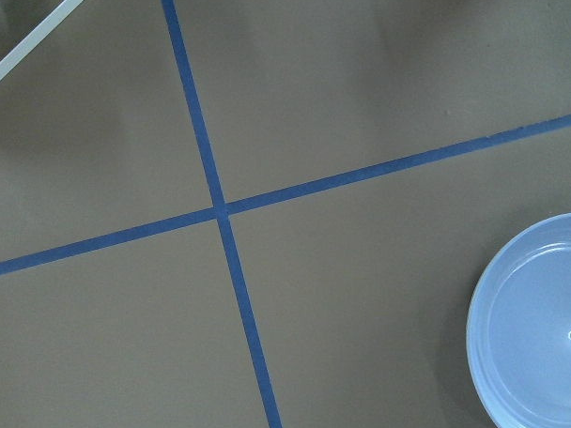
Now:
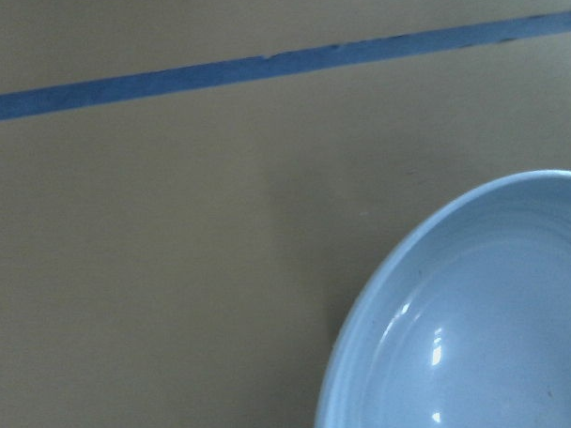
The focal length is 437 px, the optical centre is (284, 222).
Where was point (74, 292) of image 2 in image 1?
[406, 255]
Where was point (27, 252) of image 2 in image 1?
[385, 236]
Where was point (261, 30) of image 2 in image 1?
[484, 124]
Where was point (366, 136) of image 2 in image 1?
[543, 171]
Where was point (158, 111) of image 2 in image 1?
[439, 167]
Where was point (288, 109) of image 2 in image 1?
[501, 161]
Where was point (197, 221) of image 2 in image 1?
[460, 219]
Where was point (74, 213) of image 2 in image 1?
[404, 218]
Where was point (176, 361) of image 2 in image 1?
[455, 289]
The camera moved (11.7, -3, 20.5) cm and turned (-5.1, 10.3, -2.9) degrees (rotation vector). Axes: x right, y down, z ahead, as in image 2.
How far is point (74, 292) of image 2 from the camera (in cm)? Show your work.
Match in image 1: (406, 255)
Lens distortion: small
Corrected for the turn = (406, 255) rotated by (5.1, -10.3, 2.9) degrees = (323, 219)
Disparity in x = 323 - 74 = 249 px
Pixels from centre = 323 - 284 = 39 px
Depth = (focal length · move right - pixels from centre · move ahead) / disparity = (437 · 11.7 - 39 · 20.5) / 249 = (5112.9 - 799.5) / 249 = 4313.4 / 249 = 17.3 cm
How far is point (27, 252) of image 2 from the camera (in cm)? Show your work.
Match in image 1: (385, 236)
Lens distortion: small
Corrected for the turn = (385, 236) rotated by (5.1, -10.3, 2.9) degrees = (305, 200)
Disparity in x = 305 - 27 = 278 px
Pixels from centre = 305 - 284 = 21 px
Depth = (focal length · move right - pixels from centre · move ahead) / disparity = (437 · 11.7 - 21 · 20.5) / 278 = (5112.9 - 430.5) / 278 = 4682.4 / 278 = 16.8 cm
